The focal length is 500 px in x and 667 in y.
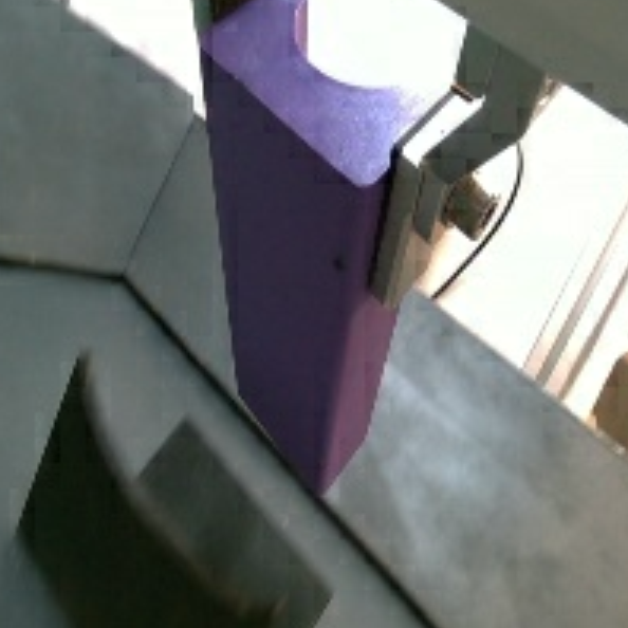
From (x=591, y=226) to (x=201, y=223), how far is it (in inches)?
16.59

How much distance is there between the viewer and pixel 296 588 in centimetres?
27.0

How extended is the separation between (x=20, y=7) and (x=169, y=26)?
42.1 cm

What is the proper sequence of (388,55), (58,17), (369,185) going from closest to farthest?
(369,185) < (58,17) < (388,55)

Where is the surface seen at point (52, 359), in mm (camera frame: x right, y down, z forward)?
(-186, 25, 341)

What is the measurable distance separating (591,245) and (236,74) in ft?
1.63

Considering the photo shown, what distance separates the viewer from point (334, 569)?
36.1 centimetres

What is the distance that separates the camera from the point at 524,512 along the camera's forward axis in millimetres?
412

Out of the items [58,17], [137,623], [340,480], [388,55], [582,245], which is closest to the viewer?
[137,623]

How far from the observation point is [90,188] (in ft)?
1.55

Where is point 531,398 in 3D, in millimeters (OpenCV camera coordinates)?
(196, 57, 465)

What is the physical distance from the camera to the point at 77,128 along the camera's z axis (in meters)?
0.47

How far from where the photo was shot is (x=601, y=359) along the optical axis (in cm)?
51.1

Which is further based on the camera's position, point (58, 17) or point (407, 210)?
point (58, 17)

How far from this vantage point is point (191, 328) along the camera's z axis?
477mm

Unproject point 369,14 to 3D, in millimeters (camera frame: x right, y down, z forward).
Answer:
(77, -313, 684)

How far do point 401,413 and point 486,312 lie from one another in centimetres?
20.1

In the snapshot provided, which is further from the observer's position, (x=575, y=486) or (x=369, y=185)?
(x=575, y=486)

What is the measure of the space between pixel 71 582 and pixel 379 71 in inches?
23.47

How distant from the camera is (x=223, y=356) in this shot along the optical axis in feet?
1.52

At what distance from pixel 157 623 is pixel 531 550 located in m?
0.31

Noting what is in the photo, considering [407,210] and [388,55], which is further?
[388,55]

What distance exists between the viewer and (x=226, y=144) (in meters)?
0.14
